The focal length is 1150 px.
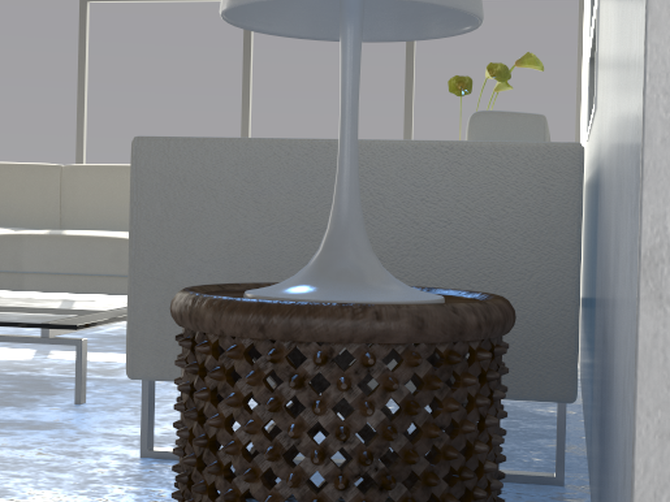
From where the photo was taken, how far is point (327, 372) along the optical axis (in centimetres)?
132

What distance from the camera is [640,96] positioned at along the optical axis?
2.82ft

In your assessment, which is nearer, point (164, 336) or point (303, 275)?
point (303, 275)

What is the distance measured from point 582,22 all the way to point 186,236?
15.6 feet

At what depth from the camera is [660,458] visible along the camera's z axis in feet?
2.75

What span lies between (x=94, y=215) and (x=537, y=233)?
3.22m

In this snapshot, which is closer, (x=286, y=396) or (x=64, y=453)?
(x=286, y=396)

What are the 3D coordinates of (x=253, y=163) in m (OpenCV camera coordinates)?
(-0.14, -0.15, 2.03)

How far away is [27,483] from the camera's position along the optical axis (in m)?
1.92

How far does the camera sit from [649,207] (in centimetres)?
84

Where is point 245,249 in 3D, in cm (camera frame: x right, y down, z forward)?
(-16, 0, 204)

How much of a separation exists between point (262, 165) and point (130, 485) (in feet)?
1.93

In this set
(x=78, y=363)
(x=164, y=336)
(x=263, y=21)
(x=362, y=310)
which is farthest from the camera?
(x=78, y=363)

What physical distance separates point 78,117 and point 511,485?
5.43 m

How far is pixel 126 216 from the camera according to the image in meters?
4.83

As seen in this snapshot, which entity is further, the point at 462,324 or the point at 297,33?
the point at 297,33

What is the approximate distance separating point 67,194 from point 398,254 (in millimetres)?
3167

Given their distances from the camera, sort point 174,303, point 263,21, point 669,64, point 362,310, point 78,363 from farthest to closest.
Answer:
1. point 78,363
2. point 263,21
3. point 174,303
4. point 362,310
5. point 669,64

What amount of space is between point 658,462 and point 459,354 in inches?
21.1

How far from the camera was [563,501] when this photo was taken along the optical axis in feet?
6.19

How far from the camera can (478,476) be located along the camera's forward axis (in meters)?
1.42

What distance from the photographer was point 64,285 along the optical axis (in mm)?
4263

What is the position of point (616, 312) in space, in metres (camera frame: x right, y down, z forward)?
(0.29, 0.06, 1.17)
